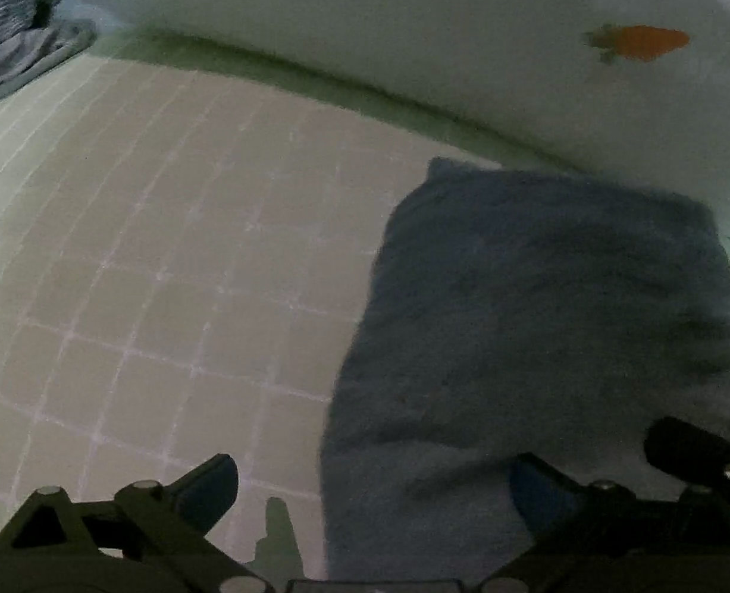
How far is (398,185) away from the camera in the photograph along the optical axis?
0.982ft

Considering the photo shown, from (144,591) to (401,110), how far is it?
1.211 feet

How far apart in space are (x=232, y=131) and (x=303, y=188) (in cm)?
8.0

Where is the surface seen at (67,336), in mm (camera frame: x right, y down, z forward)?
(-156, 16, 195)

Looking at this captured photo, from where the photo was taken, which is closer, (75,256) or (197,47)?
(75,256)

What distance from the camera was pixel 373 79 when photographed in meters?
0.338

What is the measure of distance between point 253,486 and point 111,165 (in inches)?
9.26

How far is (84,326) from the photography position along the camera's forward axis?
20.0cm

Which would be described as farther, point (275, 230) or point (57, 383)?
point (275, 230)

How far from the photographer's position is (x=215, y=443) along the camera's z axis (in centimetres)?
18.4

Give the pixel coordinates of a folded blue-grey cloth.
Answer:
[541, 338]

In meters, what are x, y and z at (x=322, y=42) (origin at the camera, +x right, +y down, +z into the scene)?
(-0.034, -0.204, 0.312)

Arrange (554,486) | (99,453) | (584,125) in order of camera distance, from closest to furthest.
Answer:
(554,486), (99,453), (584,125)

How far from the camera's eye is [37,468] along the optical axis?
0.515ft

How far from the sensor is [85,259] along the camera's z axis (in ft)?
0.727

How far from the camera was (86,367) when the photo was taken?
0.620 ft

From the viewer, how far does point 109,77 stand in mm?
328

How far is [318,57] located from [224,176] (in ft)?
0.463
